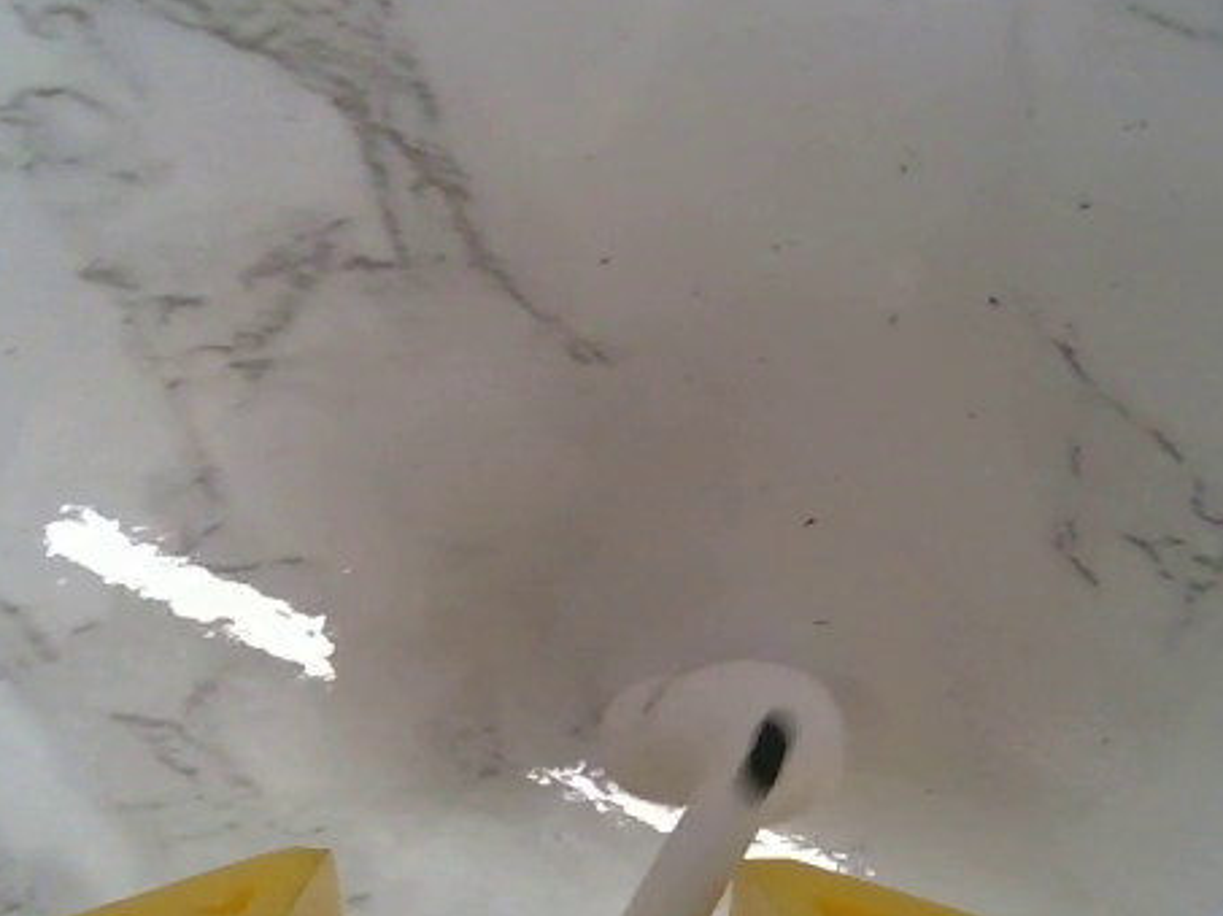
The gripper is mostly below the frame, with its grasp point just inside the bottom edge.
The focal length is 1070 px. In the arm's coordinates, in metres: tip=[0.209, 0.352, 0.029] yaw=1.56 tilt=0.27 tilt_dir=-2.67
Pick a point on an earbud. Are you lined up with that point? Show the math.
Earbud: pixel (727, 760)
Where the gripper would land: (562, 787)
Gap right in the image ≈ 0.017 m
Gap up in the image ≈ 0.004 m
Image right, in the arm's axes = (cos(yaw), sin(yaw)) = (cos(1.56), sin(1.56)) = (0.011, 1.000)
Image up, in the arm's axes = (-sin(yaw), cos(yaw)) = (-1.000, 0.011)
Move = gap right * image right + gap up * image up = 0.017 * (0.011, 1.000) + 0.004 * (-1.000, 0.011) = (-0.004, 0.017) m
Goal = tip + move = (0.209, 0.352) + (-0.004, 0.017) = (0.205, 0.369) m
Length of the move = sqrt((-0.004)^2 + 0.017^2) = 0.017 m
Lined up (within 0.02 m)? 0.017 < 0.02, so yes
